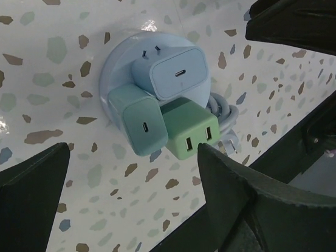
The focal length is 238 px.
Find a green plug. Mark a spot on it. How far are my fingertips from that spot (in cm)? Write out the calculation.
Where the fingertips would meet: at (132, 147), depth ≈ 14.8 cm
Green plug: at (194, 133), depth ≈ 17.4 cm
Forward = object depth − fingertip depth = 17.4 − 14.8 = 2.6 cm
Right of the fingertips ≈ 4.4 cm
Down from the fingertips ≈ -0.6 cm
Distance = √(forward² + right² + down²) = √(2.6² + 4.4² + (-0.6)²) = 5.1 cm
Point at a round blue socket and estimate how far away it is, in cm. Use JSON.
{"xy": [106, 78], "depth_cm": 19.7}
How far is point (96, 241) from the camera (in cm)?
27.6
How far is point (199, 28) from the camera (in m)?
0.240
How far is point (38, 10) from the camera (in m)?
0.172
